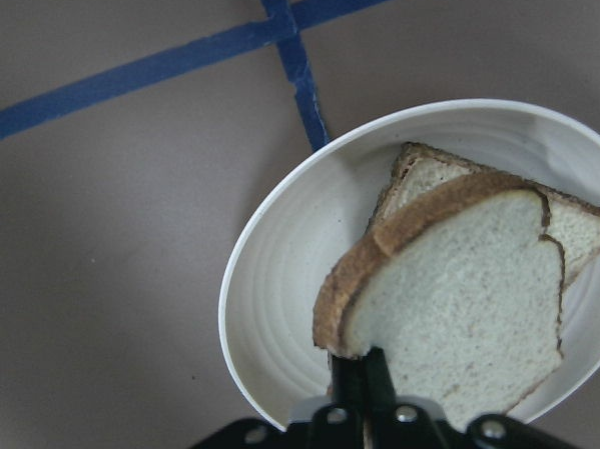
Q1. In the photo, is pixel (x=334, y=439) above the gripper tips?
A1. No.

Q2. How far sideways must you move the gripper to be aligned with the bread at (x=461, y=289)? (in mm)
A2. 40 mm right.

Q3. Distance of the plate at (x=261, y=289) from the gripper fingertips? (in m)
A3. 0.070 m in a straight line.

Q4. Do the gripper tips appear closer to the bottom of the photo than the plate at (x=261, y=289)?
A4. Yes.

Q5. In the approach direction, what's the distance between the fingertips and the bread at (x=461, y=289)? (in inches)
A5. Around 0.7 in forward.

